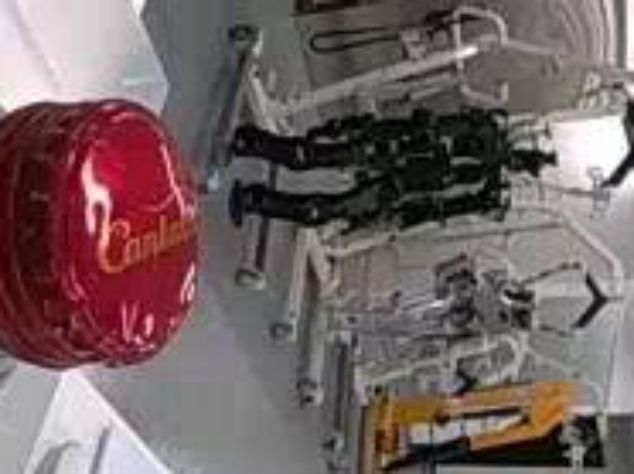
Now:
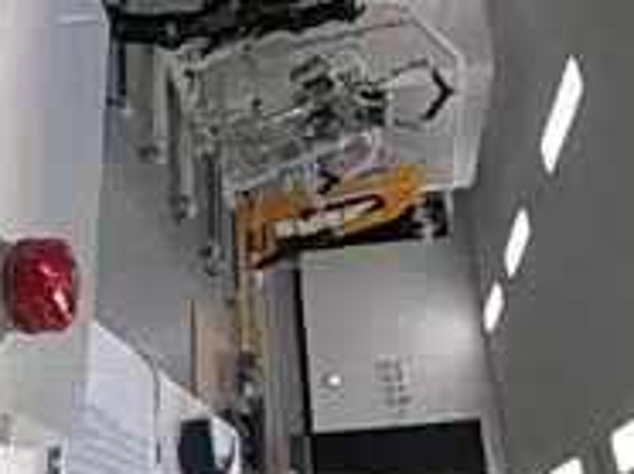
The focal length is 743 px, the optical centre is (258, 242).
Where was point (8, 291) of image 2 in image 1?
moved
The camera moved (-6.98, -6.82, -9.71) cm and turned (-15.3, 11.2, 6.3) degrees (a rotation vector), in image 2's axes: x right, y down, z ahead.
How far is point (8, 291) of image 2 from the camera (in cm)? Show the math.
Match in image 1: it moved, so can't triangulate
Depth ≈ 25.8 cm
